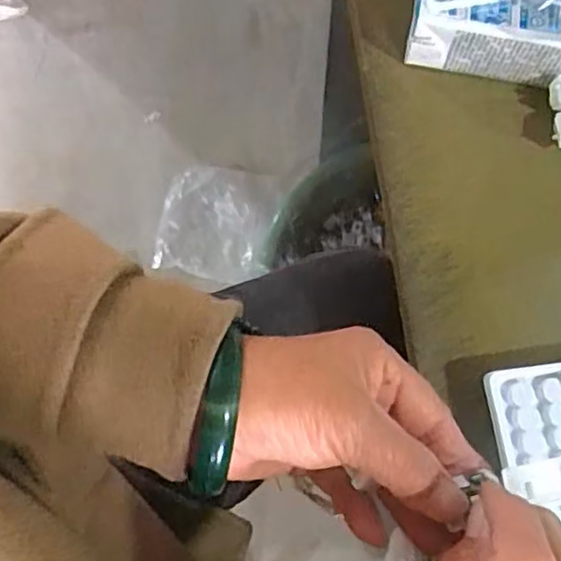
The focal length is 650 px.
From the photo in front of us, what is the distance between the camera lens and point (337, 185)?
0.961 metres

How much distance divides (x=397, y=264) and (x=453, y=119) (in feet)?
0.323

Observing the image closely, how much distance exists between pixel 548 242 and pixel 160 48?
3.362ft

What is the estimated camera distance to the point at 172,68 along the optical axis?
3.902 ft

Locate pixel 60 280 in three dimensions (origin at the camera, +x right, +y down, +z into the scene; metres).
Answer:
(-0.086, 0.000, 0.260)

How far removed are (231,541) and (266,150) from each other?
800mm

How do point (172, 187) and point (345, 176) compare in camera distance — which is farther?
point (172, 187)

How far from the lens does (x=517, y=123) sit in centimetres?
38.1

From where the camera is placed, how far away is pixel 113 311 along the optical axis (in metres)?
0.254

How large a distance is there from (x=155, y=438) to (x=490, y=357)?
0.604ft

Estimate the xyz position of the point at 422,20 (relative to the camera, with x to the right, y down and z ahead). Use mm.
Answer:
(80, -145, 358)

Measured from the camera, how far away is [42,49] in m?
1.194

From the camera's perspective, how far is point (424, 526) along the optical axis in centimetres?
27.2

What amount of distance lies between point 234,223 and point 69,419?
0.907 meters

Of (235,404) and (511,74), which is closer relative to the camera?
(235,404)

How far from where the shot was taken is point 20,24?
120.0cm

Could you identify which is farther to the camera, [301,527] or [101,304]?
[301,527]

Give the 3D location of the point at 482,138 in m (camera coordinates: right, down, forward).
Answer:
(0.120, -0.084, 0.379)

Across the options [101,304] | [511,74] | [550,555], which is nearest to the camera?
[550,555]

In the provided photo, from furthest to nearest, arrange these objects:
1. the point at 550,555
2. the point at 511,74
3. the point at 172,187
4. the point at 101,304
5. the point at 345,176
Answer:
the point at 172,187 > the point at 345,176 > the point at 511,74 > the point at 101,304 > the point at 550,555

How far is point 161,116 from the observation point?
1183mm

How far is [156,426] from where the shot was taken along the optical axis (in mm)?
251

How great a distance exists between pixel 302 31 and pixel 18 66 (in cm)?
52.4
